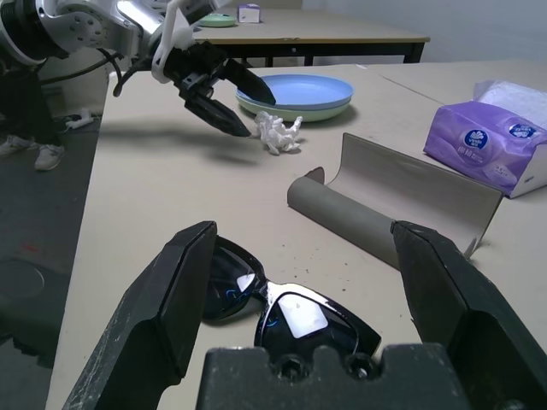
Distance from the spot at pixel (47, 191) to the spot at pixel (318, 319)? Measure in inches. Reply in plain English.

They're about 71.7 in apart.

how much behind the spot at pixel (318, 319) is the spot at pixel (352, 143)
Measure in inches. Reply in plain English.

5.7 in.

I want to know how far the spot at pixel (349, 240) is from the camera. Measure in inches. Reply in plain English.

10.9 in or so.

